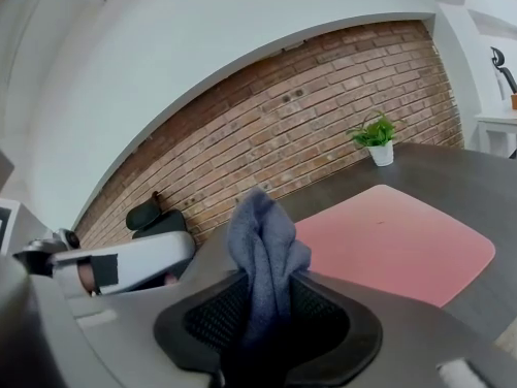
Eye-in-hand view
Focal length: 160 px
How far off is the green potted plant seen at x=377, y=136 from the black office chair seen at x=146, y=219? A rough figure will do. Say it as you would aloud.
One thousand two hundred ninety-seven millimetres.
